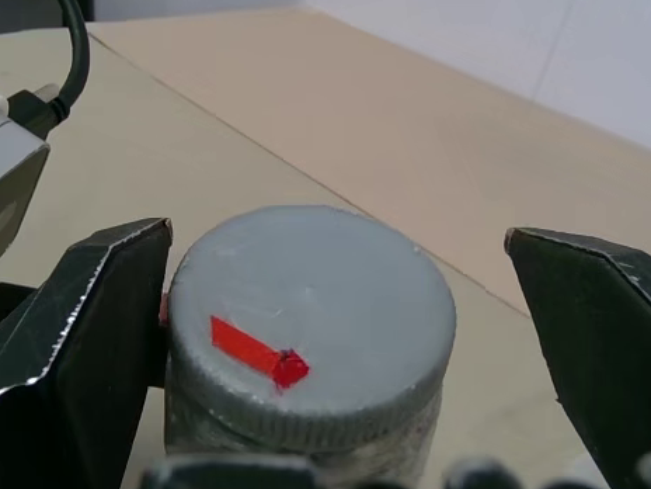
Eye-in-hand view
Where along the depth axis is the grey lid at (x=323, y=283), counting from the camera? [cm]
Approximately 8.7 cm.
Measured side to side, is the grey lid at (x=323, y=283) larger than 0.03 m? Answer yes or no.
Yes.
